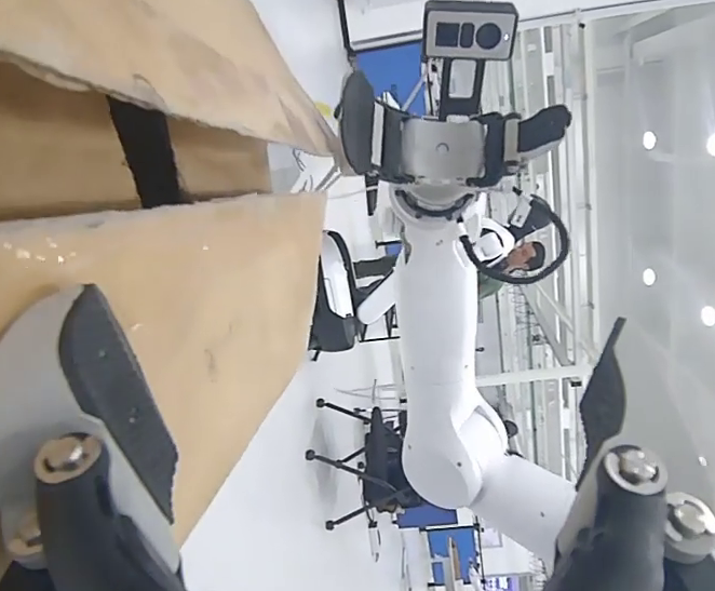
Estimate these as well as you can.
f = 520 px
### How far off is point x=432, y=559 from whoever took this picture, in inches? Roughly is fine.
The depth is 233 inches.

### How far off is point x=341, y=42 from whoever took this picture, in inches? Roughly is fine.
The depth is 243 inches.

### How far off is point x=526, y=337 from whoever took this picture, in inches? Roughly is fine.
The depth is 338 inches.

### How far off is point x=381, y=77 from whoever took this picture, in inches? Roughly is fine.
The depth is 259 inches.

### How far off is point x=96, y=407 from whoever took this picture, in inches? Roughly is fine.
The depth is 4 inches.

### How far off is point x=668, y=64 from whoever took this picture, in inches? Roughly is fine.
The depth is 267 inches.

